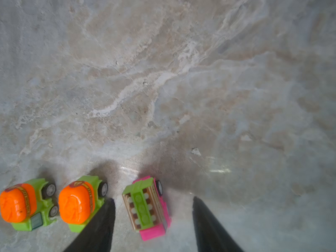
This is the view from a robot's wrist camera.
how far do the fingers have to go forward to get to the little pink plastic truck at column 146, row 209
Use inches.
0.3 in.
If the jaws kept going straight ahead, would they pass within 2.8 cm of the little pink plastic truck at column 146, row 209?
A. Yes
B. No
A.
